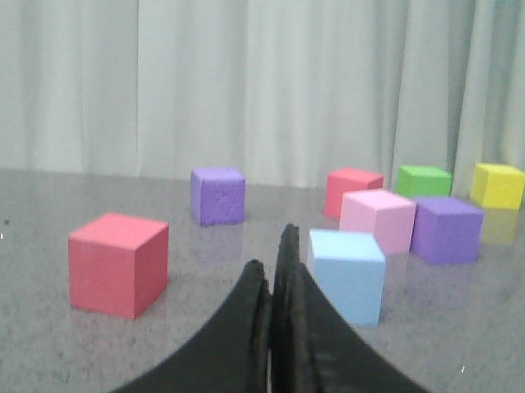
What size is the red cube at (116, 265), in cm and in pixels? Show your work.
True size ≈ 9.0 cm
Edges: (115, 315), (119, 214)
Size in pixels = sqrt((119 - 115)^2 + (315 - 214)^2) = 101 px
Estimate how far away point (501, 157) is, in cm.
81.7
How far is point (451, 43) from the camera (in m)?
0.759
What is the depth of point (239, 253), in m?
0.516
